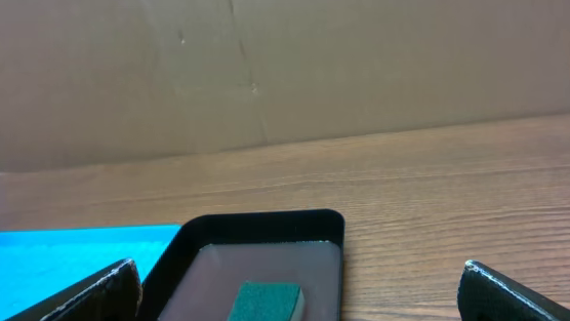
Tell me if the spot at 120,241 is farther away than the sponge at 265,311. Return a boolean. True
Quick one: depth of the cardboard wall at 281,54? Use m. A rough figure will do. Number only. 0.57
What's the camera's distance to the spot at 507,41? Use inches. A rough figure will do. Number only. 20
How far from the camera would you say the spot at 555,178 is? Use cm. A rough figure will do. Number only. 39
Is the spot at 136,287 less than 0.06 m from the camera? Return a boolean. False
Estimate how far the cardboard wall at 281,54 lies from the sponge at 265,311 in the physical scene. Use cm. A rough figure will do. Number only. 42
